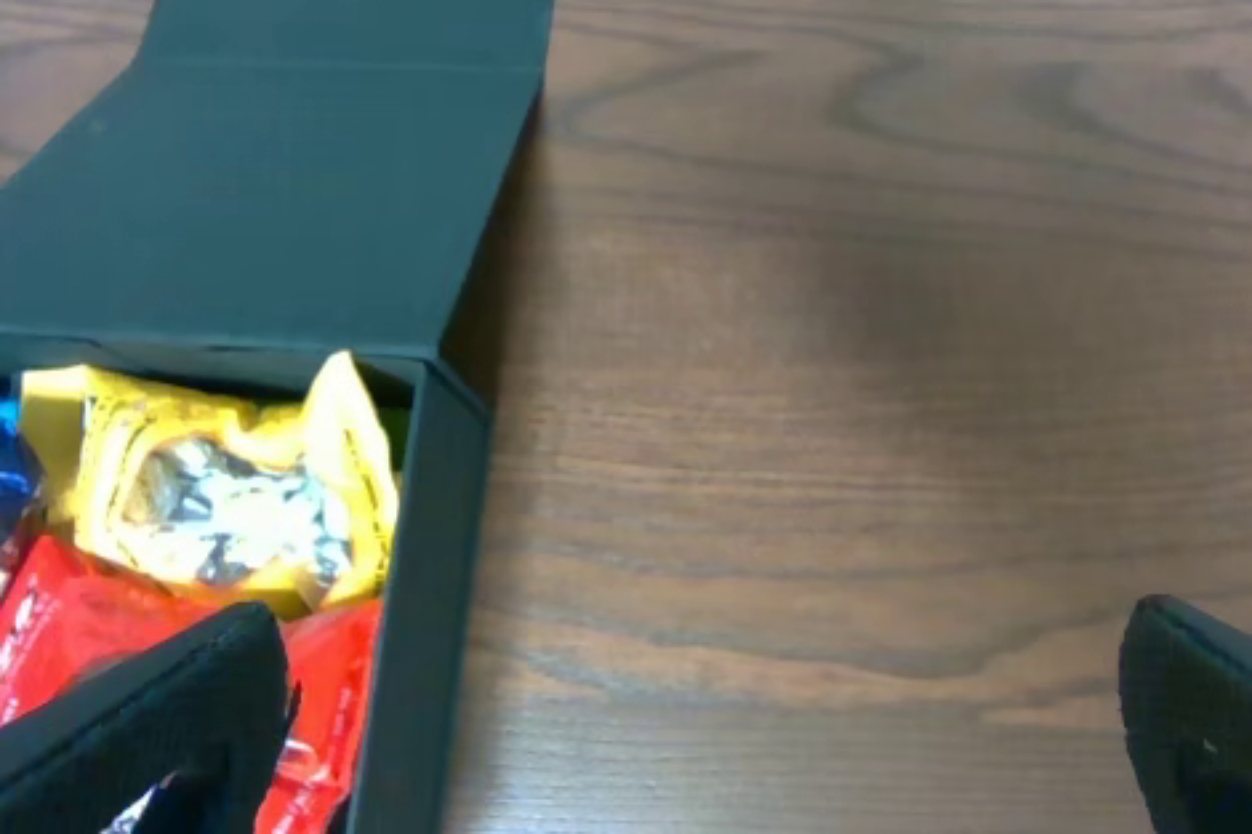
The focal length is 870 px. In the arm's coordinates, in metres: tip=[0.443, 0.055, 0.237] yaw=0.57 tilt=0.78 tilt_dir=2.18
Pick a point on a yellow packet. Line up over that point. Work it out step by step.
Yellow packet: pixel (227, 491)
Where the gripper would land: (714, 667)
Error right in the image ≈ -0.167 m
Error up in the image ≈ 0.055 m
Image right, in the arm's axes = (cos(yaw), sin(yaw)) = (cos(0.57), sin(0.57)) = (0.842, 0.540)
Image up, in the arm's axes = (-sin(yaw), cos(yaw)) = (-0.540, 0.842)
Move = error right * image right + error up * image up = -0.167 * (0.842, 0.540) + 0.055 * (-0.540, 0.842) = (-0.170, -0.044) m
Goal = tip + move = (0.443, 0.055) + (-0.170, -0.044) = (0.273, 0.011) m
Length of the move = sqrt((-0.170)^2 + (-0.044)^2) = 0.176 m
Lined up before the move (within 0.02 m)? 0.176 >= 0.02, so no
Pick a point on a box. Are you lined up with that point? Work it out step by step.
Box: pixel (233, 233)
Where the gripper would land: (714, 667)
Error right in the image ≈ -0.180 m
Error up in the image ≈ 0.150 m
Image right, in the arm's axes = (cos(yaw), sin(yaw)) = (cos(0.57), sin(0.57)) = (0.842, 0.540)
Image up, in the arm's axes = (-sin(yaw), cos(yaw)) = (-0.540, 0.842)
Move = error right * image right + error up * image up = -0.180 * (0.842, 0.540) + 0.150 * (-0.540, 0.842) = (-0.233, 0.029) m
Goal = tip + move = (0.443, 0.055) + (-0.233, 0.029) = (0.210, 0.084) m
Length of the move = sqrt((-0.233)^2 + 0.029^2) = 0.235 m
Lined up (within 0.02 m)? 0.235 >= 0.02, so no
